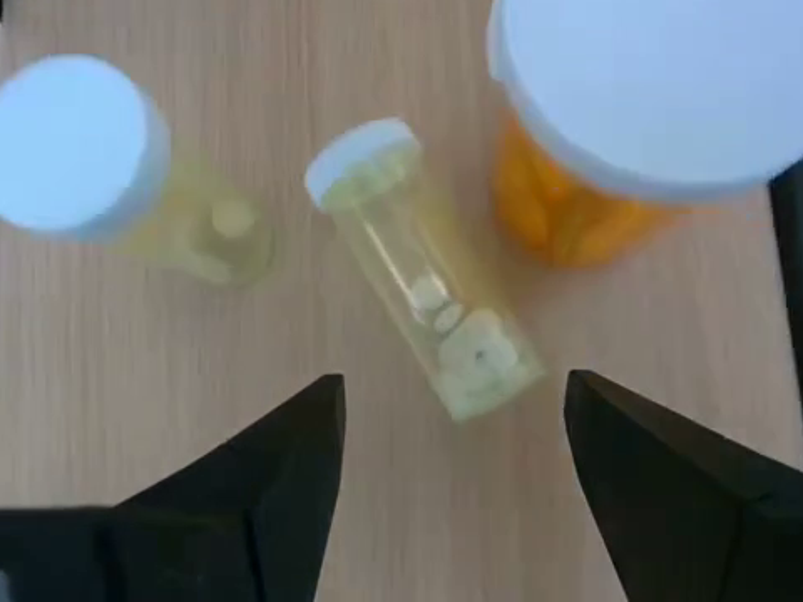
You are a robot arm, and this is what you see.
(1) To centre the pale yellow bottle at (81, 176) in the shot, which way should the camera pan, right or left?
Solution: left
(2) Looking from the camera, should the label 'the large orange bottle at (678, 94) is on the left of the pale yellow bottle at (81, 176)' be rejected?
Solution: yes
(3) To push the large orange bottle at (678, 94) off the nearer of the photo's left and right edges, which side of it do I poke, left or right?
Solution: left
